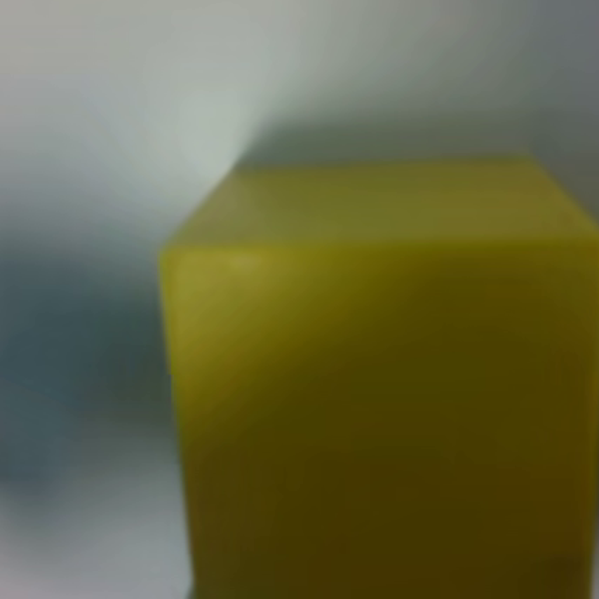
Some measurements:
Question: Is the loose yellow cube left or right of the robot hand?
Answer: right

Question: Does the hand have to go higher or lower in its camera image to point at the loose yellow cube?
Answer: up

